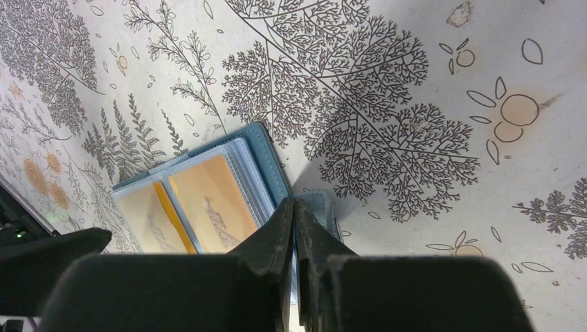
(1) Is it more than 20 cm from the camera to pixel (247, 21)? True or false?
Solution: False.
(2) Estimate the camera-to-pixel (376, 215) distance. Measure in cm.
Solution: 13.6 cm.
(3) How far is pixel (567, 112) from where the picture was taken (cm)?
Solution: 9.2 cm.
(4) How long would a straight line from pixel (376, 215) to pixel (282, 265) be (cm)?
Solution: 7.6 cm.
